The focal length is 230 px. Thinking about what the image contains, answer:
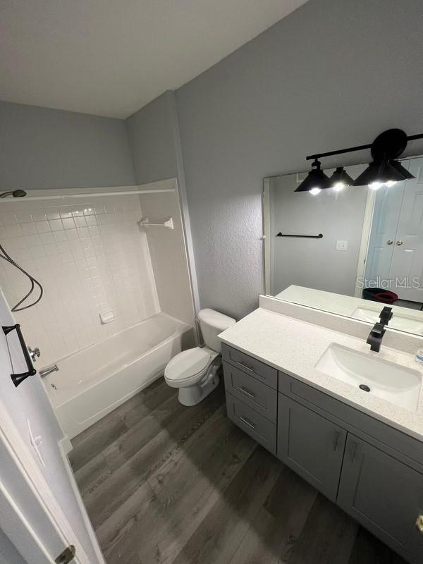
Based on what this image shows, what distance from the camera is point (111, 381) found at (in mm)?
1999

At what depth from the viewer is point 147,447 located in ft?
5.70

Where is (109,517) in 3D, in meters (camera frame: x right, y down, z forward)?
(-0.60, 1.38, 1.37)

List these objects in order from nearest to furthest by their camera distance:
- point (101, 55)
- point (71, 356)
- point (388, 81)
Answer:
1. point (388, 81)
2. point (101, 55)
3. point (71, 356)

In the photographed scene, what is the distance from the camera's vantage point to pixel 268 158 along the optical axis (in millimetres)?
1536

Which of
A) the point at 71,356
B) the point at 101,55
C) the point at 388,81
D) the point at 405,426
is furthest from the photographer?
the point at 71,356

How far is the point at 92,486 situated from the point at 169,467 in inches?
19.9

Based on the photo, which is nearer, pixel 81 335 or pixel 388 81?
pixel 388 81

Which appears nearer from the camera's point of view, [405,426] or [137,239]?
[405,426]

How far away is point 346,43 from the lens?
1104 millimetres

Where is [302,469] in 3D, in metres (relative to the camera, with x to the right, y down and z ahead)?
(0.52, 1.07, 1.34)

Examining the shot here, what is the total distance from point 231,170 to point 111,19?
98 centimetres

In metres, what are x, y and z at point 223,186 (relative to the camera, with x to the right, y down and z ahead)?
(0.09, -0.75, 1.83)

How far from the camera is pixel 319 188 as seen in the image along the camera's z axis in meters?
1.32

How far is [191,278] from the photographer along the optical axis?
235 cm

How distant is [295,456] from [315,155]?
5.59 ft

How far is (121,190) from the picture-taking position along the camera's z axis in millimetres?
2422

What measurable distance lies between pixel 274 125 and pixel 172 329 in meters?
2.14

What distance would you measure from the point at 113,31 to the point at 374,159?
1454 millimetres

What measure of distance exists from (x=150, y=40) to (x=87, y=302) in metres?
2.09

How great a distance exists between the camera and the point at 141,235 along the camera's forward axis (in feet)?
8.81

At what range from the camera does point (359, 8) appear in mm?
1033

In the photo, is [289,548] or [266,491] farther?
[266,491]
